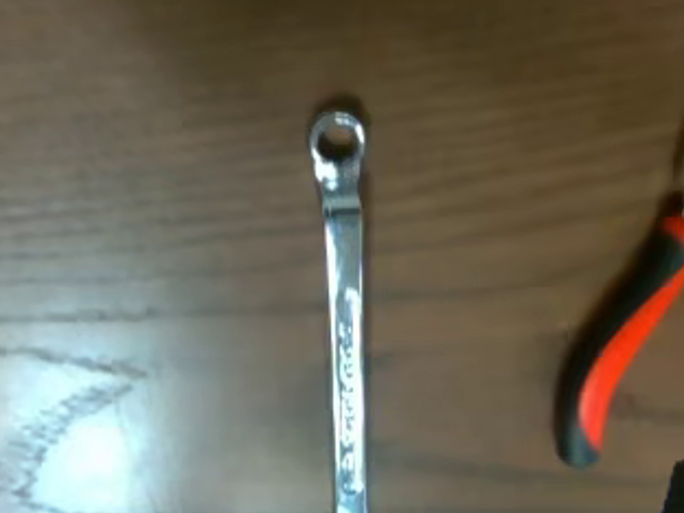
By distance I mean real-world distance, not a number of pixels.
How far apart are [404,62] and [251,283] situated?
75 mm

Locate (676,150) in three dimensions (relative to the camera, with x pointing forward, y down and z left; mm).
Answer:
(212, -31, -98)

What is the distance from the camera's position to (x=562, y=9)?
197 millimetres

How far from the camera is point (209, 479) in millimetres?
217

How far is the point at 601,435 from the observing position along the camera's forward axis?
21.8 centimetres

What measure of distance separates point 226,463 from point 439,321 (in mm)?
78

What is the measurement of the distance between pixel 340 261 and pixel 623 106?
93 millimetres

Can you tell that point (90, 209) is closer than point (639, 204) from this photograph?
Yes

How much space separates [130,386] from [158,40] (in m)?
0.098

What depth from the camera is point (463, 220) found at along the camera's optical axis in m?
0.208

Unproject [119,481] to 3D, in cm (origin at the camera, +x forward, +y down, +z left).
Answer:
(21.3, 6.8, 6.8)

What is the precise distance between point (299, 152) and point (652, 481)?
161mm

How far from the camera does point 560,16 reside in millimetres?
198

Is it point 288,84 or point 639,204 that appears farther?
point 639,204

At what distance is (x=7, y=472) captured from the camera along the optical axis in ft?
0.680

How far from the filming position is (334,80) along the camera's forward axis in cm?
19.3

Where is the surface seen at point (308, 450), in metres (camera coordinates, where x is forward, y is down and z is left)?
(0.219, 0.060, 0.011)

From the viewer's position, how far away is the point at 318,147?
0.645 feet

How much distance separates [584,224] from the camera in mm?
214
